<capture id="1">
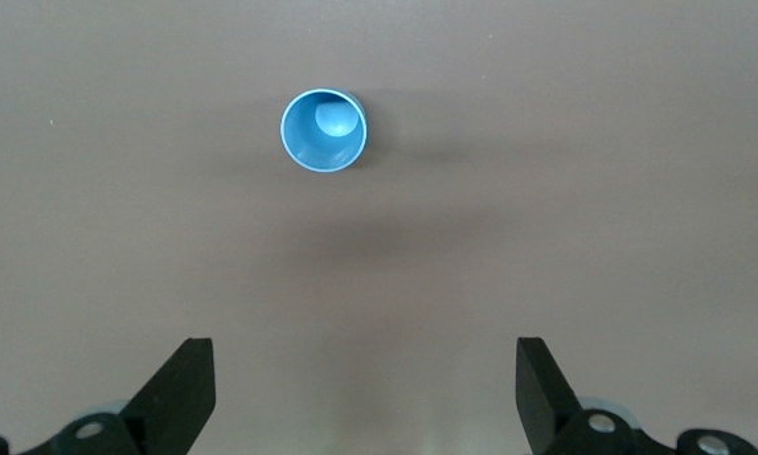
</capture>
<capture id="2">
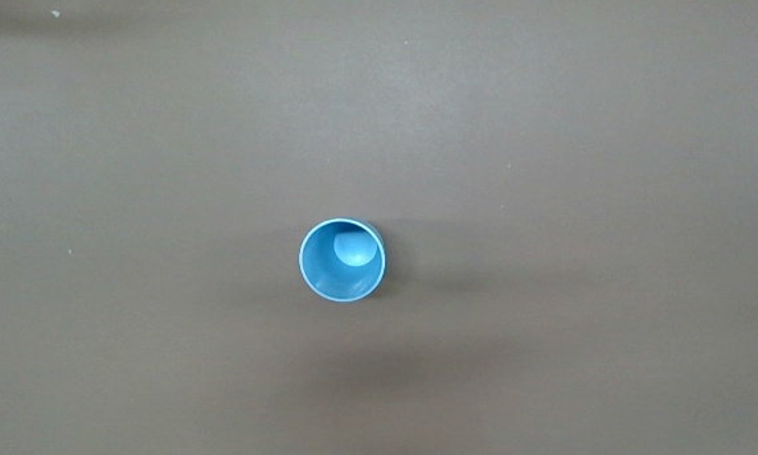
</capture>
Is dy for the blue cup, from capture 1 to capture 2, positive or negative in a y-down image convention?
positive
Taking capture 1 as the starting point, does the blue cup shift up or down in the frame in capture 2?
down
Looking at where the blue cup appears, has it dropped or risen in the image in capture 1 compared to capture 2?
risen
